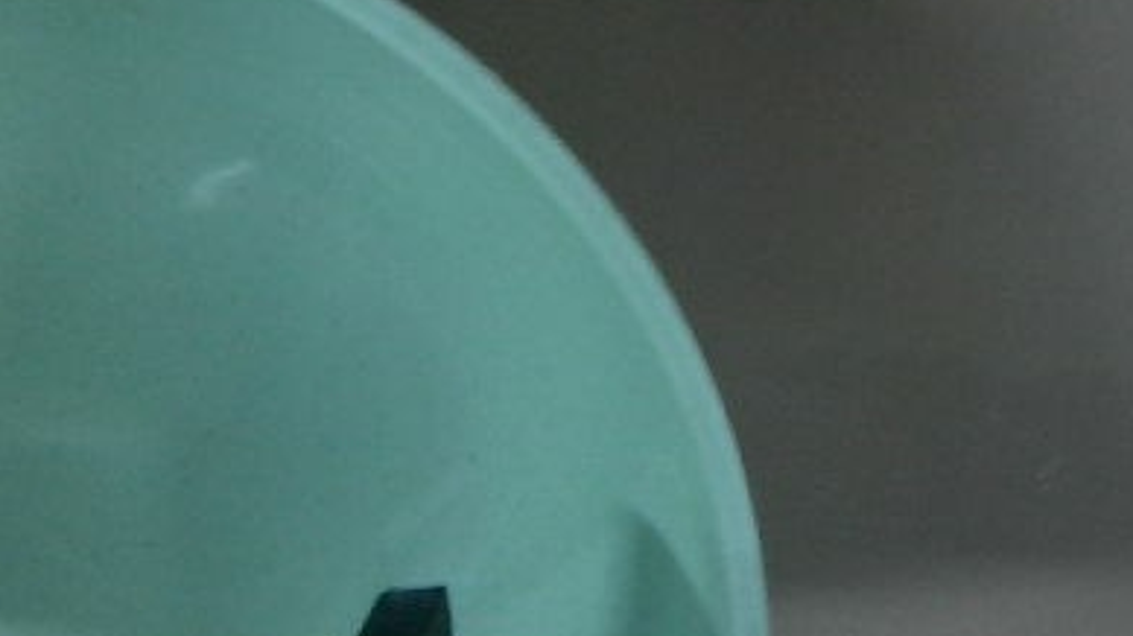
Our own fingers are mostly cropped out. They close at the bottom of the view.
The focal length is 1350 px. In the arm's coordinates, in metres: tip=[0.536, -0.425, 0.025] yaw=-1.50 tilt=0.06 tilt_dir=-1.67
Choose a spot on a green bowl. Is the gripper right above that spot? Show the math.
Green bowl: pixel (229, 322)
Where the gripper would land: (827, 501)
Error right in the picture ≈ -0.078 m
Error up in the picture ≈ 0.032 m
Picture right, in the arm's axes = (cos(yaw), sin(yaw)) = (cos(-1.50), sin(-1.50)) = (0.071, -0.997)
Picture up, in the arm's axes = (-sin(yaw), cos(yaw)) = (0.997, 0.071)
Move = error right × picture right + error up × picture up = -0.078 × (0.071, -0.997) + 0.032 × (0.997, 0.071) = (0.026, 0.080) m
Goal = tip + move = (0.536, -0.425) + (0.026, 0.080) = (0.562, -0.345) m
Length of the move = √(0.026² + 0.080²) = 0.084 m
Lined up (within 0.02 m)? 0.084 ≥ 0.02, so no
